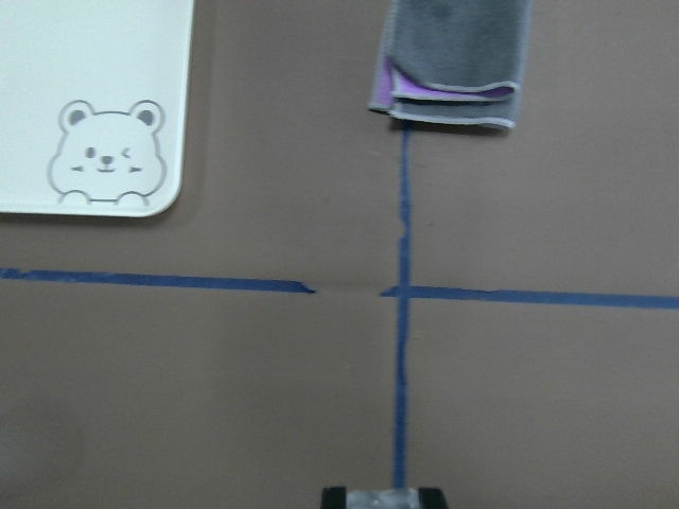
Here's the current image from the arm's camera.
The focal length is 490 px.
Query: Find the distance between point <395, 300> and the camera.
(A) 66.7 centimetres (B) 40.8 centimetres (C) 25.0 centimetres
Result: (B)
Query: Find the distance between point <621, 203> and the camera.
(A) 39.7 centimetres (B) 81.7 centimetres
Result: (A)
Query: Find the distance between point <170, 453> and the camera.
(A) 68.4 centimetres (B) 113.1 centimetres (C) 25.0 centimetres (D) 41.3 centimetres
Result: (D)
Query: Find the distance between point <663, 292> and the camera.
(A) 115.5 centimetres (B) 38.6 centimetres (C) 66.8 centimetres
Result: (B)
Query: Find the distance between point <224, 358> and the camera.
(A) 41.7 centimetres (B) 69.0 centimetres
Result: (A)
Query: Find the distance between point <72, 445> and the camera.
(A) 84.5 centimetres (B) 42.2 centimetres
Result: (B)
